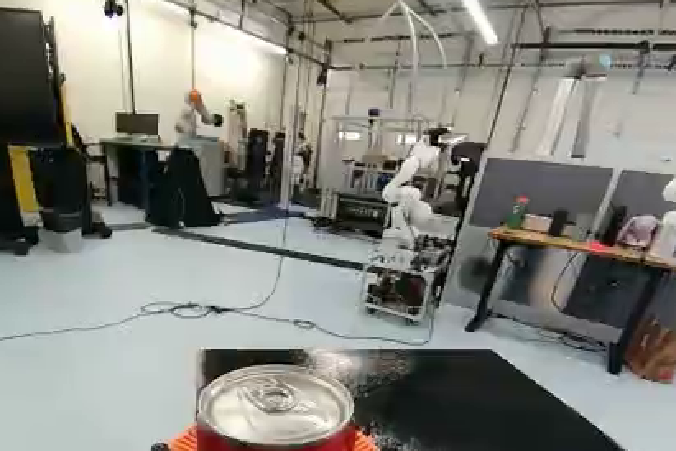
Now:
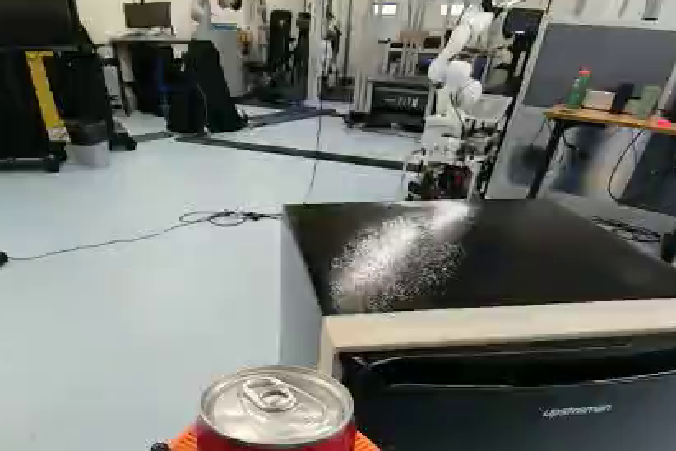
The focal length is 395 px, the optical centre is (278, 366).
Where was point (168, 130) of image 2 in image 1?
[146, 222]
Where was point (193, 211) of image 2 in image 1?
[155, 302]
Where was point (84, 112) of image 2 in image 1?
[60, 203]
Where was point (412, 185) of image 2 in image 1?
[372, 287]
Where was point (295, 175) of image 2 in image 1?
[263, 269]
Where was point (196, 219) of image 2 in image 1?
[158, 310]
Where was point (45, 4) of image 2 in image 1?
[34, 103]
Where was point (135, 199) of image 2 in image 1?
[100, 287]
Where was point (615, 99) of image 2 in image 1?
[552, 223]
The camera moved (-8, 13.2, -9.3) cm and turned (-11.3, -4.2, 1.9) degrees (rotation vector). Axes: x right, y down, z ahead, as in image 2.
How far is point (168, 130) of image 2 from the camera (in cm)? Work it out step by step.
Same point in image 1: (146, 222)
Lens distortion: small
Without the rotation = (146, 222) rotated by (11.3, 4.2, -1.9) degrees = (160, 135)
Disparity in x = 160 - 168 = -8 px, too small to triangulate
Depth ≈ 536.9 cm
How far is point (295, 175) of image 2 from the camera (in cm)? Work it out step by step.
Same point in image 1: (263, 269)
Lens distortion: small
Without the rotation = (263, 269) rotated by (11.3, 4.2, -1.9) degrees = (287, 181)
Disparity in x = 287 - 295 = -8 px, too small to triangulate
Depth ≈ 377.4 cm
